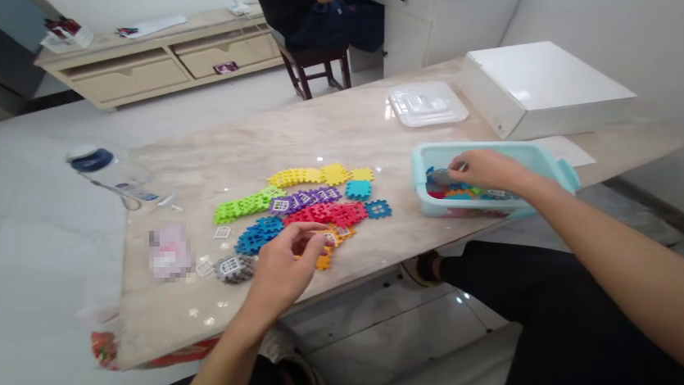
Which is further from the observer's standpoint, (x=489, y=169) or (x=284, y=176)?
(x=284, y=176)

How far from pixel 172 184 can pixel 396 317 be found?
32.51 inches

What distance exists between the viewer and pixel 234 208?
582 millimetres

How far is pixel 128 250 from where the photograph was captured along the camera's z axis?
1.868 feet

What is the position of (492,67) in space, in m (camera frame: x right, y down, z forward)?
(0.386, -0.424, 0.634)

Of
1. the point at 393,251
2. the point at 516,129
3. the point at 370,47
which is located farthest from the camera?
the point at 370,47

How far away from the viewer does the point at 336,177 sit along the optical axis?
621 millimetres

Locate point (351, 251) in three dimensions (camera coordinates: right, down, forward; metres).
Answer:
(0.018, 0.153, 0.523)

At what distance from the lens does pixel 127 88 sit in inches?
60.50

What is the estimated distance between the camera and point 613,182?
105.5 cm

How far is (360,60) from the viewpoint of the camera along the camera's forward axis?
1755 millimetres

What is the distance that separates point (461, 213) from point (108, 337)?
89.7cm

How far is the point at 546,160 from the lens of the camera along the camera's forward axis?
0.458m

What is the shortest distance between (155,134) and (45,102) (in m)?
1.264

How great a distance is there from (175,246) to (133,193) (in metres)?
0.180

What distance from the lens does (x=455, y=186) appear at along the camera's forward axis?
55.0 centimetres

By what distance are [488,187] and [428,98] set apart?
52.8cm

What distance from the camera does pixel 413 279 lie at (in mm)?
750

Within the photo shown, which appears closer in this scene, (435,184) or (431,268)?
(435,184)

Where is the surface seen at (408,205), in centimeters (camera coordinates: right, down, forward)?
(14.4, 3.5, 56.7)

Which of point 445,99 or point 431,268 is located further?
point 445,99

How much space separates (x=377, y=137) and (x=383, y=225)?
0.329m

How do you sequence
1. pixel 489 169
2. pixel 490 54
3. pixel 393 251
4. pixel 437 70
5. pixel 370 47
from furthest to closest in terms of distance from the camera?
1. pixel 370 47
2. pixel 437 70
3. pixel 490 54
4. pixel 393 251
5. pixel 489 169
